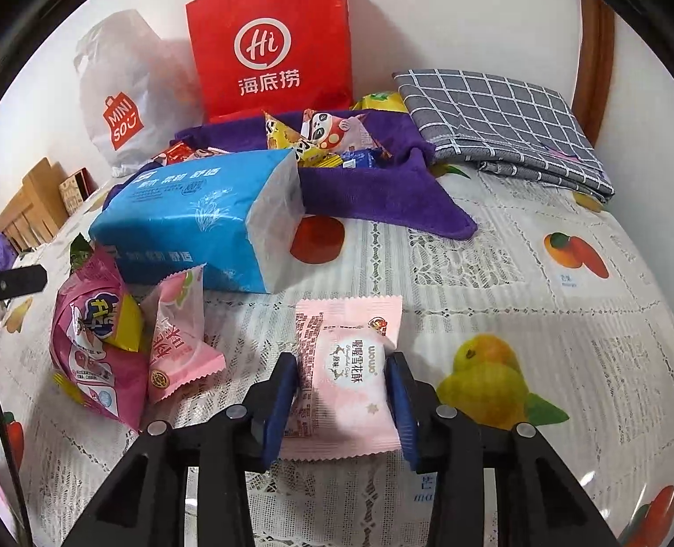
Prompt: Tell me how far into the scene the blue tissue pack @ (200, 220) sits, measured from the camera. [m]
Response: Approx. 0.126 m.

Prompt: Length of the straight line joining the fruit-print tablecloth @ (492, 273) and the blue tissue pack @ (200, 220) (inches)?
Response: Approx. 7.0 in.

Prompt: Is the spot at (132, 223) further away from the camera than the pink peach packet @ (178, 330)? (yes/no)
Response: Yes.

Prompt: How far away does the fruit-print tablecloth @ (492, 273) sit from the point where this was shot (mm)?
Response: Approx. 159 mm.

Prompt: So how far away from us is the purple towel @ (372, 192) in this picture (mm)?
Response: Approx. 190 mm.

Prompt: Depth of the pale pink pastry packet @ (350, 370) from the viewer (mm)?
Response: Approx. 101 mm.

